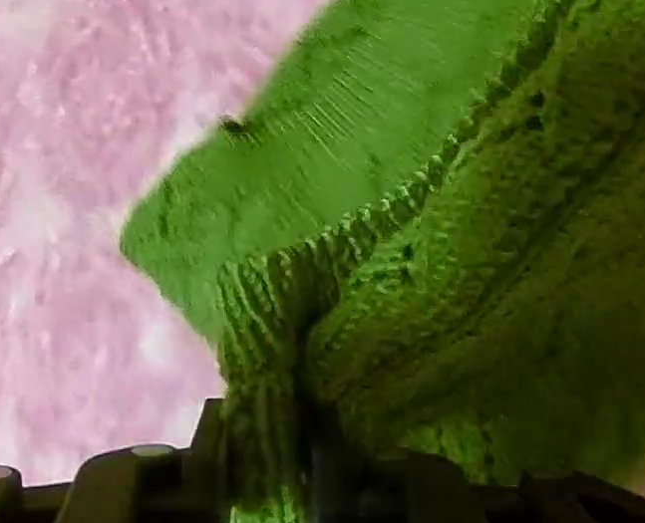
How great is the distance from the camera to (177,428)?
0.37m

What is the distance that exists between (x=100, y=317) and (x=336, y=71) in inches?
7.25

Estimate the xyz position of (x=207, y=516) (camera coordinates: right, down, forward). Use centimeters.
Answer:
(-1.5, 3.4, 9.6)

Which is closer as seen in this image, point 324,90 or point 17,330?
point 324,90

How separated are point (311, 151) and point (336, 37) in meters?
0.06

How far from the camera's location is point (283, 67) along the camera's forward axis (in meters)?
0.34

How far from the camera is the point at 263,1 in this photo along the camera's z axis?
37.8 centimetres

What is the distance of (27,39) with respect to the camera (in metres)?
0.44

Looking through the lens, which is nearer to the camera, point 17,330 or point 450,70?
point 450,70

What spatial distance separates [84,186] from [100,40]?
89 mm

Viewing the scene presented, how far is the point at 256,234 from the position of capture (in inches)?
12.92

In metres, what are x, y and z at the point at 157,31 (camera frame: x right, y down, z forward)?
(-0.092, -0.130, 0.401)

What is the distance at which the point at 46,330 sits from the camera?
40.8cm

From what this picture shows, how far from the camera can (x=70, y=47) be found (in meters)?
0.42

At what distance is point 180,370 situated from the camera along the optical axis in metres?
0.38

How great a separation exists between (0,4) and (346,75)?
0.27 m

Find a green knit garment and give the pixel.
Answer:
(573, 167)
